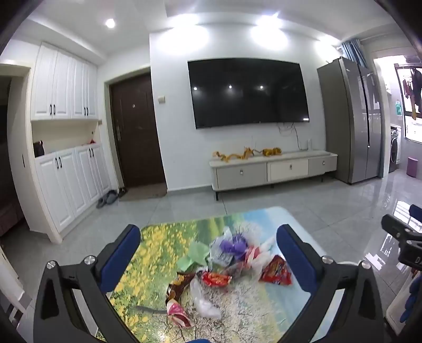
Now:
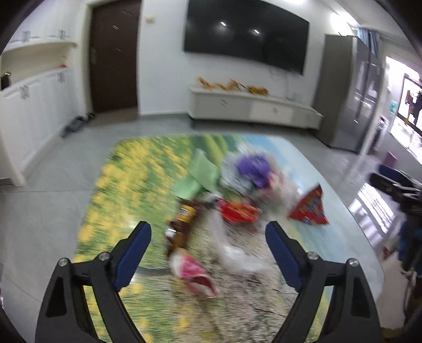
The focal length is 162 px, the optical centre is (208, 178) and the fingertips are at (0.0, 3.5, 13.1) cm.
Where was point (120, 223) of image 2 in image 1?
[141, 284]
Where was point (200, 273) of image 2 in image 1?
[179, 312]
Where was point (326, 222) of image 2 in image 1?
[290, 283]
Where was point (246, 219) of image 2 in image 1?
[217, 284]
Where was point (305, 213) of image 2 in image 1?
[273, 276]
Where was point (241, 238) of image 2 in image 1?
[218, 296]
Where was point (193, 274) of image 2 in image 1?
[175, 312]
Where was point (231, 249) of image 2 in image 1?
[202, 301]
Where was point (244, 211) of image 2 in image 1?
[219, 278]
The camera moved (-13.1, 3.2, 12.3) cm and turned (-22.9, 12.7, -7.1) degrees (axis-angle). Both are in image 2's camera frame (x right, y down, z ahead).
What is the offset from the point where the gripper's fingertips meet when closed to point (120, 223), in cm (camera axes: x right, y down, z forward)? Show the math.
Match in image 1: (141, 284)
Lens distortion: too large to triangulate
Depth ≈ 23.8 cm
Right of the camera ≈ -14.9 cm
Down from the camera ≈ 7.7 cm
From the fingertips = (right, down, depth) - fingertips = (-14.9, 7.7, 23.8) - (0.0, 3.5, 13.1) = (-14.9, 4.2, 10.7) cm
Is that point where the fingertips would close? no
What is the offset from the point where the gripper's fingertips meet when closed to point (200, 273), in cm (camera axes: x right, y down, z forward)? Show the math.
Match in image 1: (179, 312)
Lens distortion: too large to triangulate
Depth ≈ 16.7 cm
Right of the camera ≈ -1.0 cm
Down from the camera ≈ 11.3 cm
From the fingertips = (right, down, depth) - fingertips = (-1.0, 11.3, 16.7) - (0.0, 3.5, 13.1) = (-1.0, 7.8, 3.6) cm
Is that point where the fingertips would close? no
